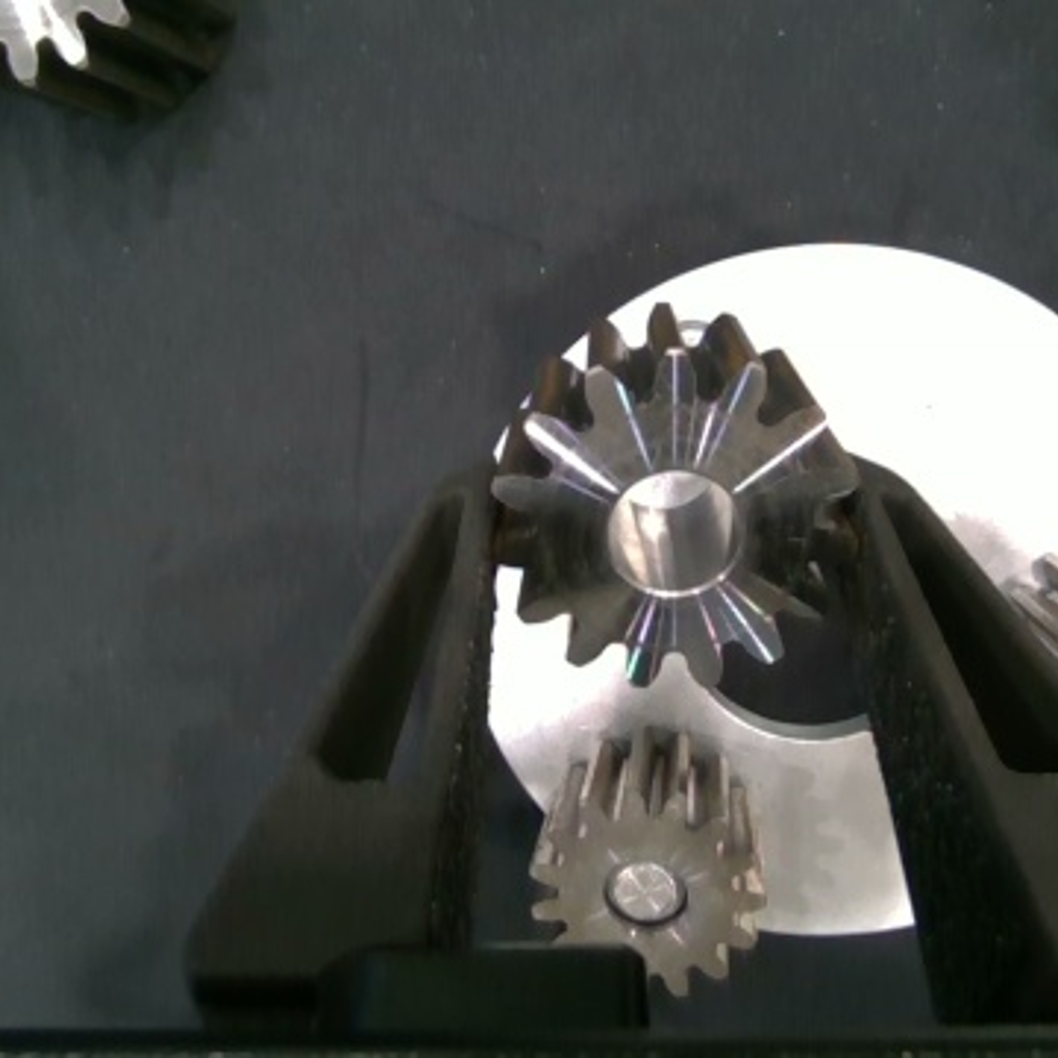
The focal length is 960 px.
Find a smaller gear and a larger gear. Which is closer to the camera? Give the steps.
Smaller gear: at (113, 57), depth ≈ 16.6 cm
Larger gear: at (695, 459), depth ≈ 10.4 cm
Depths: 10.4 < 16.6
Answer: larger gear
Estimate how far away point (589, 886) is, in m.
0.175
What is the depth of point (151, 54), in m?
0.170
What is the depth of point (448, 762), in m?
0.079
